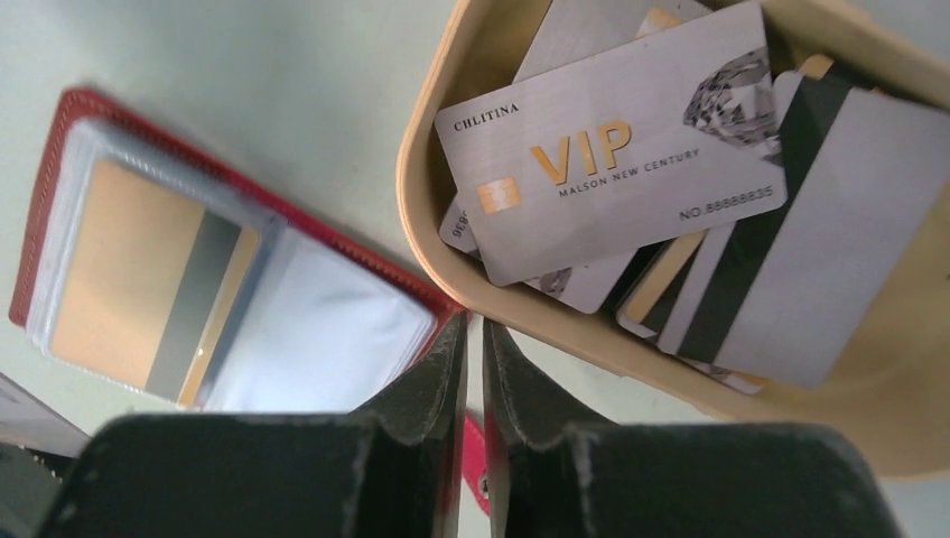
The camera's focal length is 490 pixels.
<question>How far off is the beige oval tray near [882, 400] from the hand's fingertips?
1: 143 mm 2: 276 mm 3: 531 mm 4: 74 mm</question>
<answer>1</answer>
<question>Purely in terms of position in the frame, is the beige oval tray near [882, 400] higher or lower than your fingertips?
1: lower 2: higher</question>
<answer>1</answer>
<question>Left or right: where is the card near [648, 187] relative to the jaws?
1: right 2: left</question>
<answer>1</answer>
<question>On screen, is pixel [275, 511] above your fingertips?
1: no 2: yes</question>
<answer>1</answer>
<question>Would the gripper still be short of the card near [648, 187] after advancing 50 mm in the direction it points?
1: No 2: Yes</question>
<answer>1</answer>
